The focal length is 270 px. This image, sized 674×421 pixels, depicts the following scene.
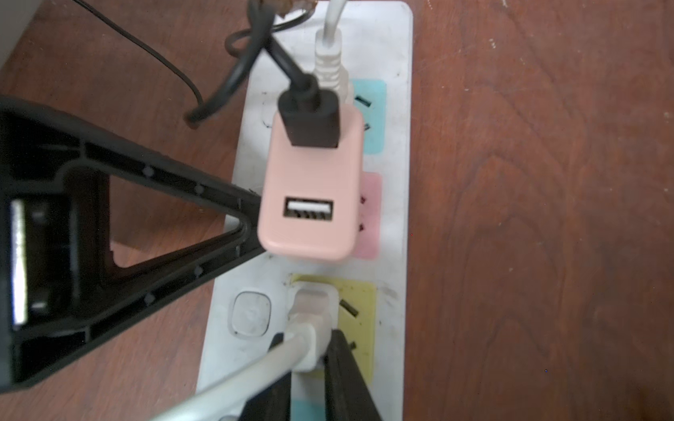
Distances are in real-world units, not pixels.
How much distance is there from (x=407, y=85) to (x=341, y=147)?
0.094 meters

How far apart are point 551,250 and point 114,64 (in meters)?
0.271

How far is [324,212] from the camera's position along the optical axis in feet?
0.237

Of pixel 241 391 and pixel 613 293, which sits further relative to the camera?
pixel 613 293

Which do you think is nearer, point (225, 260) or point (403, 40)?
point (225, 260)

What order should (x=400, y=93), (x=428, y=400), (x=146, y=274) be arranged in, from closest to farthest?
(x=146, y=274) < (x=428, y=400) < (x=400, y=93)

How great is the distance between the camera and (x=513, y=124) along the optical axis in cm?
14.8

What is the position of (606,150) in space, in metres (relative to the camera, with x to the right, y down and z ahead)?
(0.133, -0.028, 0.144)

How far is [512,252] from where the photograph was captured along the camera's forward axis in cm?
13.6

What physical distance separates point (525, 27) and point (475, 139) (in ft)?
0.234

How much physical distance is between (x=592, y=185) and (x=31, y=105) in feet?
0.702

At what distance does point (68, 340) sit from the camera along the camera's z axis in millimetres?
69

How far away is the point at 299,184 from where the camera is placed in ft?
0.239

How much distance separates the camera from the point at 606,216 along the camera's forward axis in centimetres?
13.8

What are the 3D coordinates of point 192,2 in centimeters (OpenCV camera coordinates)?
(-9.8, -13.1, 16.9)

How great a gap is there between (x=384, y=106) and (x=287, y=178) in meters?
0.093

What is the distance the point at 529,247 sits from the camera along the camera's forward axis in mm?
136

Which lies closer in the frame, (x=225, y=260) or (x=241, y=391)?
(x=241, y=391)

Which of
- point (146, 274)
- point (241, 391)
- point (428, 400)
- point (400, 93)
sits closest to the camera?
point (241, 391)

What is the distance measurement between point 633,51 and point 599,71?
0.069ft

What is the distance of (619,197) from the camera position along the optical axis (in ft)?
0.459

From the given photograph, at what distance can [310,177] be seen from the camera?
0.073 meters

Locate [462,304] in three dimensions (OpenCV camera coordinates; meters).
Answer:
(0.057, 0.041, 0.133)
